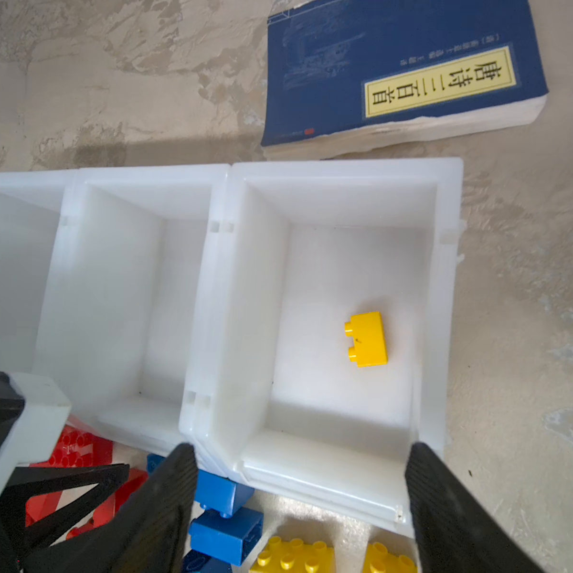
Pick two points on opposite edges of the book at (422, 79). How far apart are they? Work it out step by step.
Real size ~ 19.2 cm
Edge pixels: (268, 79), (545, 79)
Size in the image = 545 - 268 = 277 px
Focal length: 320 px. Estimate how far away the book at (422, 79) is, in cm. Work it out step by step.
Distance = focal length * real size / size in the image = 320 * 19.2 / 277 = 22.2 cm
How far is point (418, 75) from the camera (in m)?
0.222
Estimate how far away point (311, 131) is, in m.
0.236
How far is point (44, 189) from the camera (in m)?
0.247
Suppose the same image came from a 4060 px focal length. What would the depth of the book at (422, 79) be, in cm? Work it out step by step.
Distance = focal length * real size / size in the image = 4060 * 19.2 / 277 = 281.4 cm
